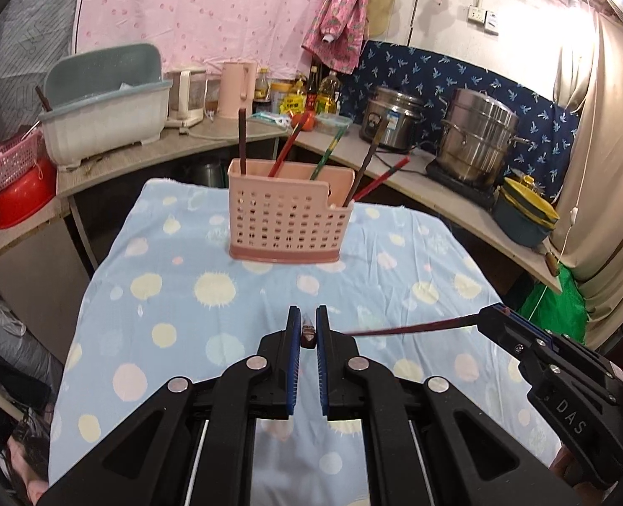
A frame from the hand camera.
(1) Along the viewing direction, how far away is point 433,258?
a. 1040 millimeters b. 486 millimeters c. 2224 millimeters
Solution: b
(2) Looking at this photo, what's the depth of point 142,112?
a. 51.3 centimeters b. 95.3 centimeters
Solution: a
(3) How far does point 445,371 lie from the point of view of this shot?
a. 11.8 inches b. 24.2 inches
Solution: a
